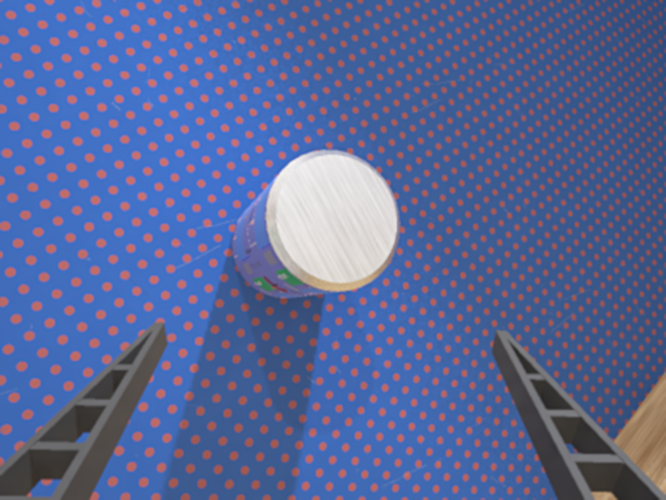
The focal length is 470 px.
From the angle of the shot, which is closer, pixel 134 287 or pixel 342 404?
pixel 134 287

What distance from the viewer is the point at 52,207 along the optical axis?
0.957ft

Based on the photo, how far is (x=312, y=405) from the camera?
335 mm

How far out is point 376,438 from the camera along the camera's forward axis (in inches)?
13.73

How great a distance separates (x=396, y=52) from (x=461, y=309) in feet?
0.73

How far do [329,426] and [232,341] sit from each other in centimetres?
9.3

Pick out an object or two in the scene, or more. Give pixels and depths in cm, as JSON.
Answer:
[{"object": "can", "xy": [318, 228], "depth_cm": 23.5}]

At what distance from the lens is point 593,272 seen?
44.9 cm

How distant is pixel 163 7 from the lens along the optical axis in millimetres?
333

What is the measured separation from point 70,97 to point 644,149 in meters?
0.53

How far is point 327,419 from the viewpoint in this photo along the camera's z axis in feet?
1.11

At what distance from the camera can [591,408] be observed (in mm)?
426

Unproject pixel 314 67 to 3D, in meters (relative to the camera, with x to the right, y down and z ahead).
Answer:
(-0.015, -0.143, 0.370)

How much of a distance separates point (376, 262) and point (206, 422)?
6.38 inches

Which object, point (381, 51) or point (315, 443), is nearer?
point (315, 443)

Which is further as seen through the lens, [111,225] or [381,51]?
[381,51]

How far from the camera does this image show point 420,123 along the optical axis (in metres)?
0.40

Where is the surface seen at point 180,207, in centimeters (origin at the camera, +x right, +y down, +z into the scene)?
(-10.3, -2.9, 31.9)
